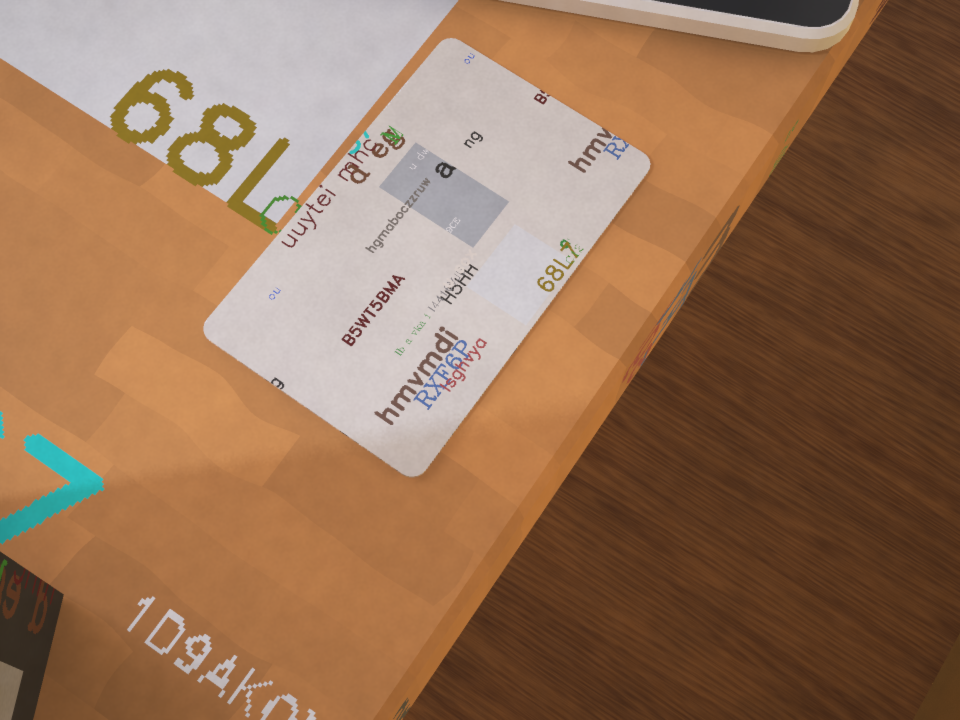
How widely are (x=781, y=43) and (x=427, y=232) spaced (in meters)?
0.088

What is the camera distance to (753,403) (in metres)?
0.987

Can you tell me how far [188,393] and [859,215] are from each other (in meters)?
0.864

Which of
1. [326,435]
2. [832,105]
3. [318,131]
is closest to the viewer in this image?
[326,435]

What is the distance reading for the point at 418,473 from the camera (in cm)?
25.7

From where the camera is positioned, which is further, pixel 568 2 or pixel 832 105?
pixel 832 105

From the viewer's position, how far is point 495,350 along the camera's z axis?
0.874 feet

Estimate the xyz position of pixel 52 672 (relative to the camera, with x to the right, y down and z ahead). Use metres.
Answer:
(-0.078, 0.057, 0.244)

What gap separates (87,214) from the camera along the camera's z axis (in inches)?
10.88

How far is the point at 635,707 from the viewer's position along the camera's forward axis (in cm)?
90.9

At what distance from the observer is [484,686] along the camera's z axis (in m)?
0.913

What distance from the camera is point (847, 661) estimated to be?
3.027 feet

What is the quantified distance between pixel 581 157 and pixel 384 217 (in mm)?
44

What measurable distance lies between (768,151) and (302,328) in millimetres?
106

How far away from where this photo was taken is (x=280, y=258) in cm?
27.3

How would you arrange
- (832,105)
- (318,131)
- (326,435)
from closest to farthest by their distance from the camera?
1. (326,435)
2. (318,131)
3. (832,105)

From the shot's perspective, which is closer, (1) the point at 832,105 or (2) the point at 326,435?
(2) the point at 326,435

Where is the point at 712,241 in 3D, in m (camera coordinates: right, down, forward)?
(0.048, -0.025, 0.279)

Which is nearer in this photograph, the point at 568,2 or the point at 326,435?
the point at 326,435

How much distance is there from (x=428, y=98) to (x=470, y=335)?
0.055 metres

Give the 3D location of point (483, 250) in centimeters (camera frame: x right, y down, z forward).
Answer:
(0.1, -2.2, 27.4)

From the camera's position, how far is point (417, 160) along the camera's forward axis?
0.281 metres

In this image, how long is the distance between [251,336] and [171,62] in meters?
0.067
